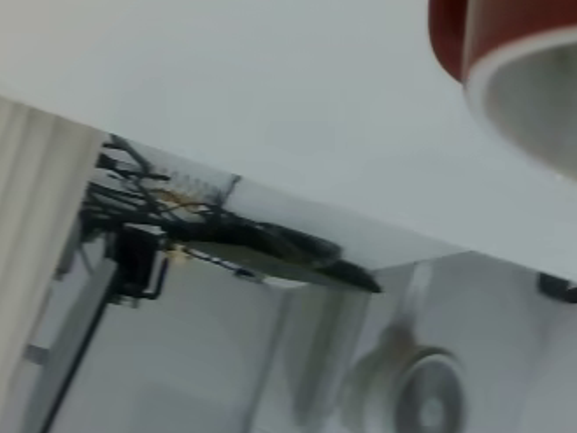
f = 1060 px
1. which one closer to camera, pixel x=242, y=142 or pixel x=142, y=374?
Pixel x=242, y=142, I think.
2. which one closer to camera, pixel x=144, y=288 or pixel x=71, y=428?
Pixel x=144, y=288, I think.
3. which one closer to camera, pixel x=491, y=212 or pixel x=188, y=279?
Pixel x=491, y=212, I think.
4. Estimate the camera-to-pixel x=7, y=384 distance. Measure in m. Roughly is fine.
Its depth is about 0.8m.
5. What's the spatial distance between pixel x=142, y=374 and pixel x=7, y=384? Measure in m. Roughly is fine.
Looks like 2.6m.
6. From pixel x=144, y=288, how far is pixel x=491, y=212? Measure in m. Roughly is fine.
roughly 2.0m
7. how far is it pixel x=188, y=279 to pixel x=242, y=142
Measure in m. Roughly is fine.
~2.8m
